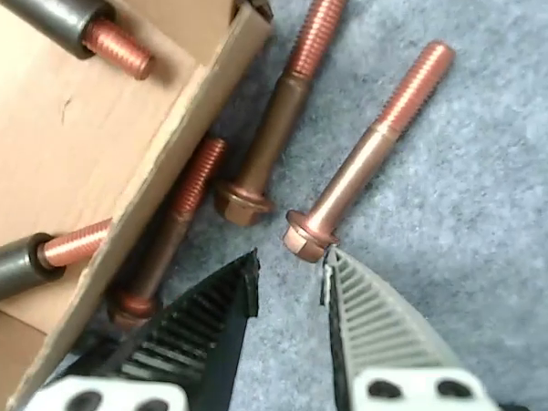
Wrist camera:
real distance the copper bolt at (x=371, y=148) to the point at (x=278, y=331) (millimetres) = 79
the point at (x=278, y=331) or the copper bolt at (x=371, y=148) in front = copper bolt at (x=371, y=148)
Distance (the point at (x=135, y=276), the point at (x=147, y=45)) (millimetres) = 76
